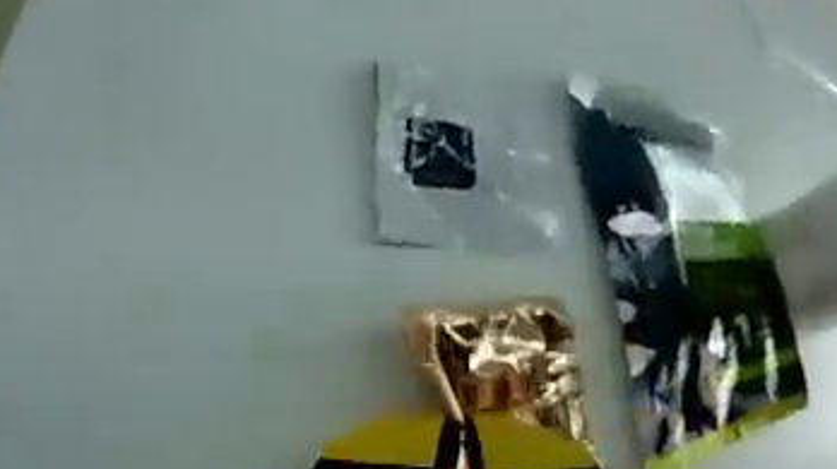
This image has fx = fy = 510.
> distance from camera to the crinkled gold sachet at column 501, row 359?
0.135 m.
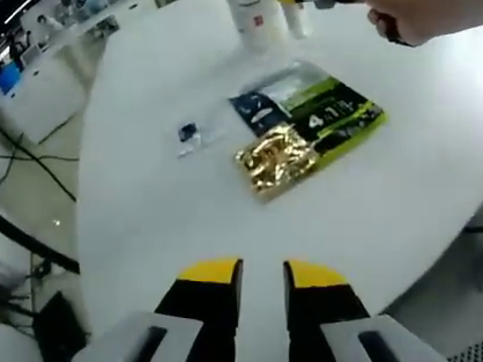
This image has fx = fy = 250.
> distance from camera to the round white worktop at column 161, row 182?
0.229 m.
